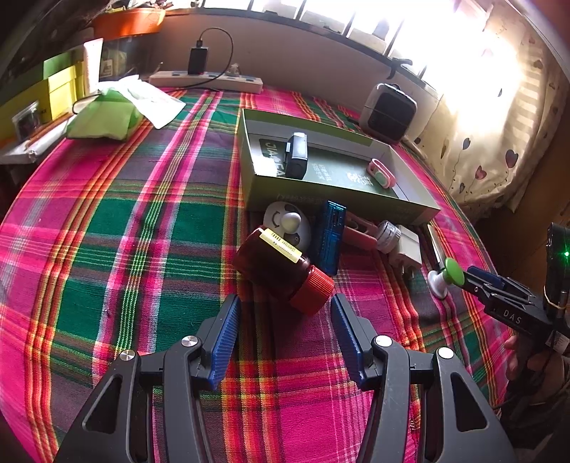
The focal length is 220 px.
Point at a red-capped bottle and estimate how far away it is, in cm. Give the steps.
Location: (281, 267)
Endpoints: (243, 243), (325, 302)
Size in the image = √((325 − 243)² + (302 − 243)²) = 101 px
Physical size ≈ 5.6 cm
Depth = focal length × physical size ÷ size in the image = 220 × 5.6 ÷ 101 = 12.2 cm
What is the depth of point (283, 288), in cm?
11.9
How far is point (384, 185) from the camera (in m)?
0.27
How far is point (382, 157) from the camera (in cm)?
32.5
